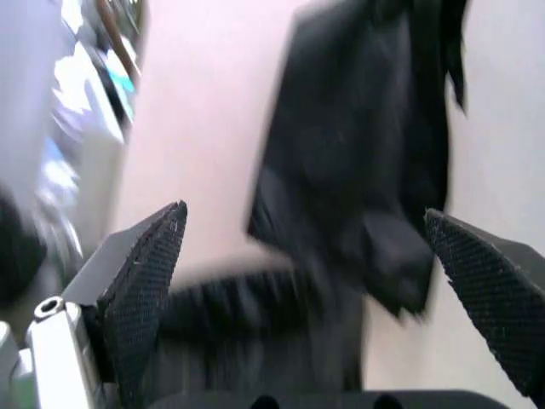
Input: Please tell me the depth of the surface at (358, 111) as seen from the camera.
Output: Around 42.9 centimetres.
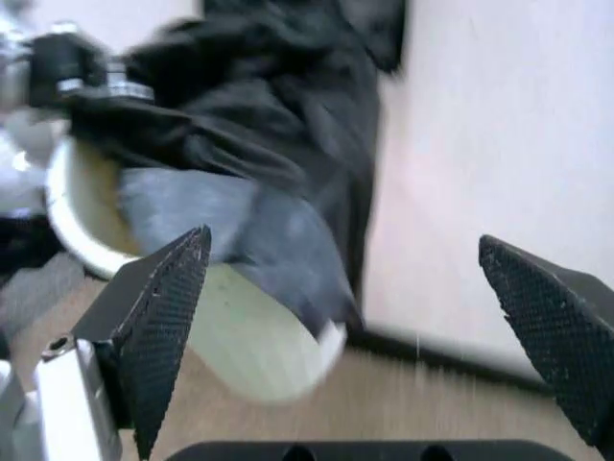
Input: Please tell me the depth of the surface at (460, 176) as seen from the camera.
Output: Around 46.5 centimetres.
